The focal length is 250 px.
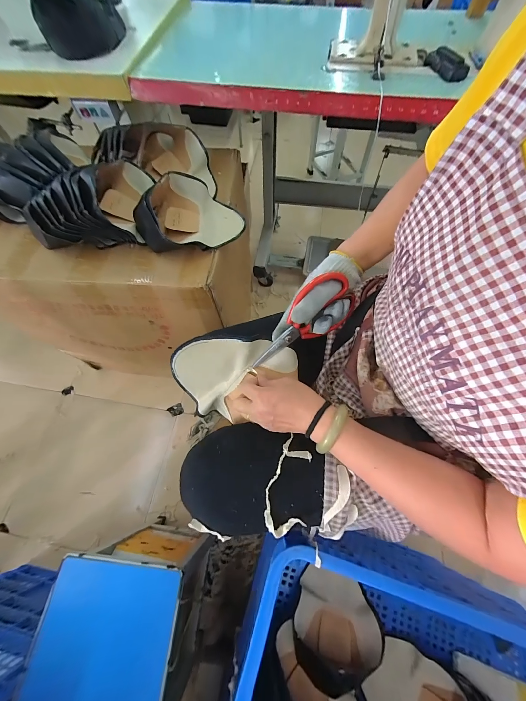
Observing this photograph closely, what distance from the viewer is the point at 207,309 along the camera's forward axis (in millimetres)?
597

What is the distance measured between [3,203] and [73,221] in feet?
0.74

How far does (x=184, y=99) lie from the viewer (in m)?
0.63

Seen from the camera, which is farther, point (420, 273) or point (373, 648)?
point (373, 648)

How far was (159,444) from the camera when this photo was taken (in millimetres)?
987

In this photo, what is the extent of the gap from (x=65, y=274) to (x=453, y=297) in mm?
676

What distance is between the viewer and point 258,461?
0.33 m

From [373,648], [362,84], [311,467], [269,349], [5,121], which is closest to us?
[311,467]

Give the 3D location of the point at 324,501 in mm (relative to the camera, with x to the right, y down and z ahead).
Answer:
(78, 193, 324)

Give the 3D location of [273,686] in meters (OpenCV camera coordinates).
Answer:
(0.018, 0.589, 0.445)

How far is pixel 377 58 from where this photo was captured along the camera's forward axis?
0.57 meters

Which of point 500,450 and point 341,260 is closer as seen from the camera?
point 500,450

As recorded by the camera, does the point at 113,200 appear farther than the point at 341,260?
Yes

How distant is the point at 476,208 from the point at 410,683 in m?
0.80

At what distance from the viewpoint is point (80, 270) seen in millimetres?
548

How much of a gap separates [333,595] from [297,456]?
467 mm

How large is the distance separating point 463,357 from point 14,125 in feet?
5.87

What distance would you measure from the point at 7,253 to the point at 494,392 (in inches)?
33.77

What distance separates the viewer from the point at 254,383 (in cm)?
37.1

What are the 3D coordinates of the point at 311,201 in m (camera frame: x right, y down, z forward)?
(0.228, -0.699, 1.189)

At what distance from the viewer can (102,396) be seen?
105.0 centimetres

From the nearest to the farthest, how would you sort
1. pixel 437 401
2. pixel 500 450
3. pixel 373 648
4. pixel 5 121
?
pixel 500 450 → pixel 437 401 → pixel 373 648 → pixel 5 121

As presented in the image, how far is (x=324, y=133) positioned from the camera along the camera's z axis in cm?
161.1
